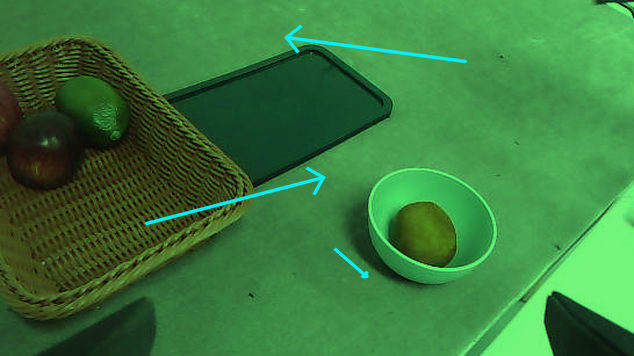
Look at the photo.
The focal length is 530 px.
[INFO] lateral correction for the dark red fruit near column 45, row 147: Left: 257 millimeters.
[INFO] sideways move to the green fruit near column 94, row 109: Left: 237 millimeters.
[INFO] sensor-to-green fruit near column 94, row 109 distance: 483 millimeters.
